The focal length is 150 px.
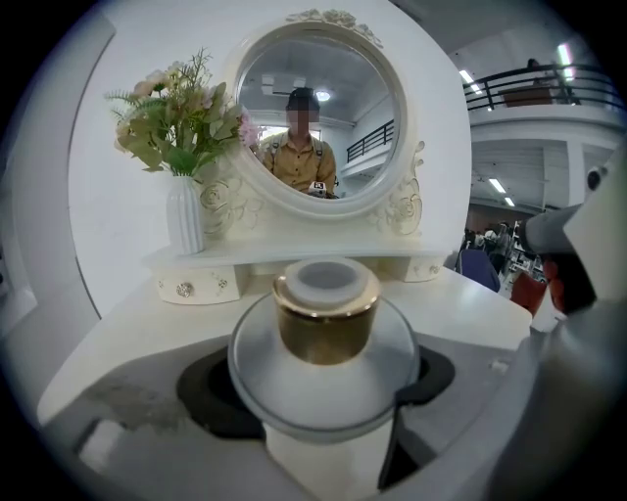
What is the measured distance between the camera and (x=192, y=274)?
7.85 inches

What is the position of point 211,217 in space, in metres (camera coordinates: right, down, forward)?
(-0.226, -0.075, 0.276)

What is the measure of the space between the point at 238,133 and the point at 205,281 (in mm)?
261

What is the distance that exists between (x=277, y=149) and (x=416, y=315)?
3.447 feet

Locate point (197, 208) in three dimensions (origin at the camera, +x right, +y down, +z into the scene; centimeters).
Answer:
(-19.1, -7.0, 19.6)

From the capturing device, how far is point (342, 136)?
4203 mm

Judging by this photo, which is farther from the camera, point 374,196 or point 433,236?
point 433,236

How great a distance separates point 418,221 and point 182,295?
63.0 cm

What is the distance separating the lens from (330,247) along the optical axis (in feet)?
0.985

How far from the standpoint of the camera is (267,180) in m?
0.285

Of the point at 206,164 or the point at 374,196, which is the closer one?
the point at 206,164

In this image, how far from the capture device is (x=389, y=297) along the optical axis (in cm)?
28.5

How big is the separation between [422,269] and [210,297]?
0.475 meters

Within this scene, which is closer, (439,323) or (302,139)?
(439,323)

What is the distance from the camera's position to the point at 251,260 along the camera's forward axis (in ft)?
0.724

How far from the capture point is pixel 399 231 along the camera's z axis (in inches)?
16.46

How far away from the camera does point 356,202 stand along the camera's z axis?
0.351 metres
